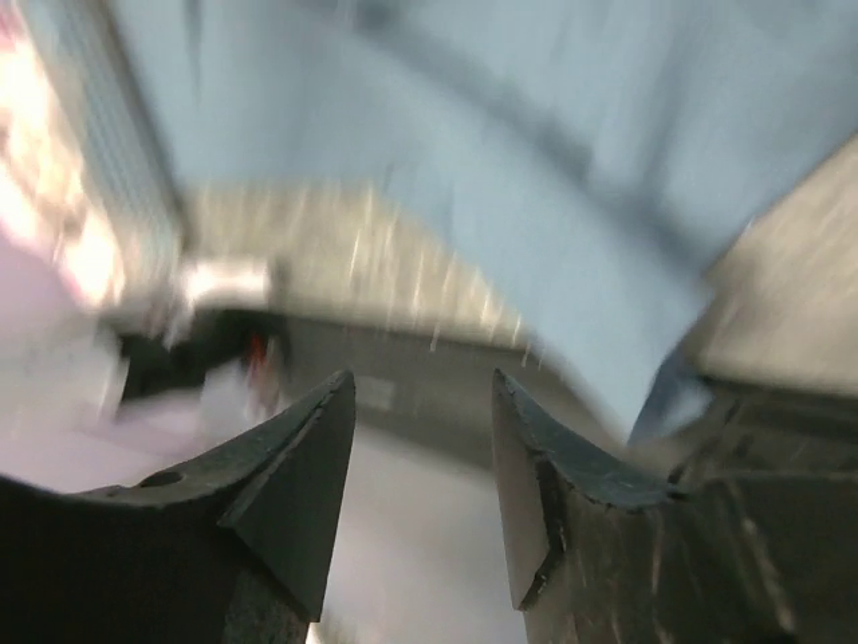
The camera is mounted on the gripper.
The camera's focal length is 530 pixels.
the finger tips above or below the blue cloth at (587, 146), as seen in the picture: Below
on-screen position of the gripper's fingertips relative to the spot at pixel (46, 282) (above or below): Below
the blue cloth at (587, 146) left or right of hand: Right
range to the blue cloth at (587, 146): 25.8 cm
